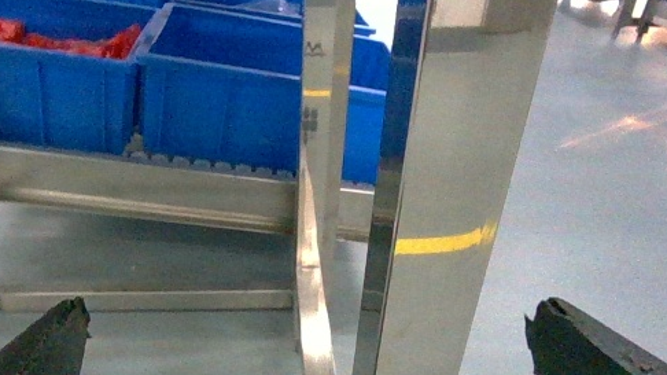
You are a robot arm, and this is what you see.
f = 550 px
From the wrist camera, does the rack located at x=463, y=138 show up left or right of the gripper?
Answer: right
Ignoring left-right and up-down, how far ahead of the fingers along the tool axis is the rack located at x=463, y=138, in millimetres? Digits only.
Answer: 85
